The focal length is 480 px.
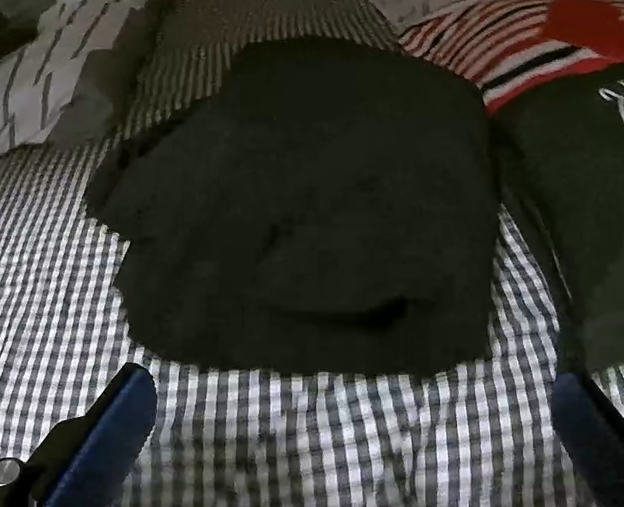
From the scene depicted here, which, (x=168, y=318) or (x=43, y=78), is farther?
(x=43, y=78)

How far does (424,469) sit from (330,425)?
3.04 inches

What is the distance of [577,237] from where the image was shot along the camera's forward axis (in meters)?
0.382

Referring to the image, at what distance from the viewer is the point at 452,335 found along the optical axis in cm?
34.3

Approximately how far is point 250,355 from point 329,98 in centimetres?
22.8

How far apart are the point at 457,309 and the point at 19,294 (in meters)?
0.441

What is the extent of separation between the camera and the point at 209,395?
0.357 meters

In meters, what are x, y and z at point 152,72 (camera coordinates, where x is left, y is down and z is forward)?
(0.308, -0.339, 0.828)

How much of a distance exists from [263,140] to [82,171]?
36.4 centimetres

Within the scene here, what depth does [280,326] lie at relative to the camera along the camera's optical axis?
35.4 cm

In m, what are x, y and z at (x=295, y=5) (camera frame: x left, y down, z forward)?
(0.052, -0.615, 1.080)

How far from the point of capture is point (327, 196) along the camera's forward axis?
351mm

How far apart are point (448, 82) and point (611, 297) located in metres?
0.267

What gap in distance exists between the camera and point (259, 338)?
360mm

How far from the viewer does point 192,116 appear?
411mm

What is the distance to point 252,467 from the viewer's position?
325mm

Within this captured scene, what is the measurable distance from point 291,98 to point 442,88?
0.153 metres

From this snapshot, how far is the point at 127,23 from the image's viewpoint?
810 millimetres

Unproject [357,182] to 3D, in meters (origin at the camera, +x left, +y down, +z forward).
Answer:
(-0.034, -0.053, 0.355)

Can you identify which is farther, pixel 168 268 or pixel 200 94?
pixel 200 94
